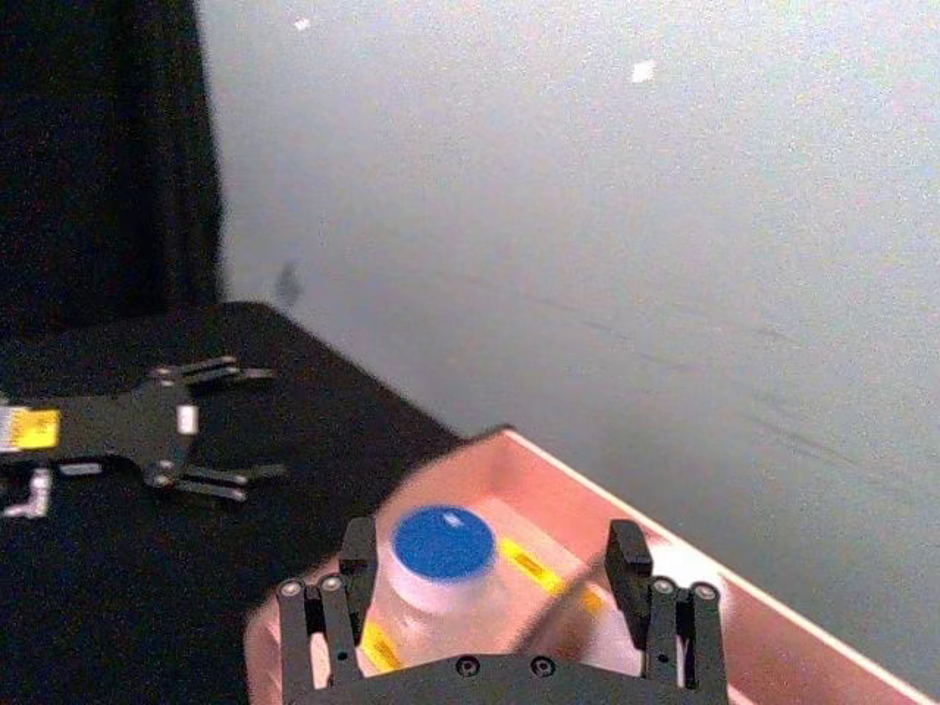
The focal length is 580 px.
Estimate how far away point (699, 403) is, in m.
0.41
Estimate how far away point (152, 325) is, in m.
0.76
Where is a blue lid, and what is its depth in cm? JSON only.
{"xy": [442, 542], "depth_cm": 27.9}
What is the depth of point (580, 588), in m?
0.28
